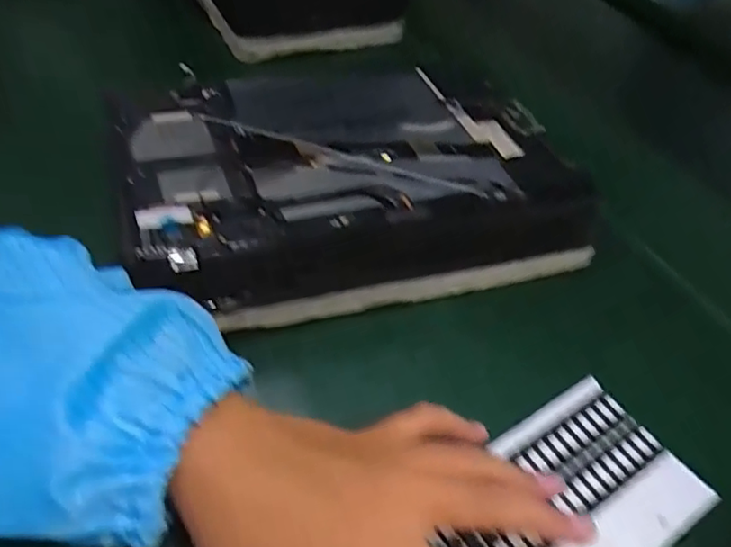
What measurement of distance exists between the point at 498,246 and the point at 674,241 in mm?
1107

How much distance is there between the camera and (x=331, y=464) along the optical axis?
229mm

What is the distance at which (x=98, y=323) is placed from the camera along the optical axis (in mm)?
220

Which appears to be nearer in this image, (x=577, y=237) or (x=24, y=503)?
(x=24, y=503)

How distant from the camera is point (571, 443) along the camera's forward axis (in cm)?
29.1

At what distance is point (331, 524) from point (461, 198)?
176 mm

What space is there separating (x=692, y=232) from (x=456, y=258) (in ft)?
3.677

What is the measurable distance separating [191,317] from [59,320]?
0.048 meters

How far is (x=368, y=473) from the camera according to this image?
22.8 centimetres

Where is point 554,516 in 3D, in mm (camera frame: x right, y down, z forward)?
(70, 90, 232)

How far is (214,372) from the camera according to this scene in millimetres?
244

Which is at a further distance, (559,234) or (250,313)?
(559,234)

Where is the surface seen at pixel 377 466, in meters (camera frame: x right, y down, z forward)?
(0.005, 0.072, 0.233)

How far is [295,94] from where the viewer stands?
355 mm

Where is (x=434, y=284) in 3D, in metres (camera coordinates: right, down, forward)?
(0.037, 0.006, 0.339)

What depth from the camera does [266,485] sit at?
216 mm

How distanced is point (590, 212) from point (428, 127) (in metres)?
0.108

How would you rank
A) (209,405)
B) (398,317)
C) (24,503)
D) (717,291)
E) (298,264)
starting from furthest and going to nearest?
(717,291) → (398,317) → (298,264) → (209,405) → (24,503)

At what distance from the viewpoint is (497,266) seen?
35.0cm

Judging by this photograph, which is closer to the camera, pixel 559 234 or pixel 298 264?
pixel 298 264

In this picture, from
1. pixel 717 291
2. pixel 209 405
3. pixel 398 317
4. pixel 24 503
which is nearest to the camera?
pixel 24 503

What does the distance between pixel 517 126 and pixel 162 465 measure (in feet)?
0.894

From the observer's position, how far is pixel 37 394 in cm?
20.3
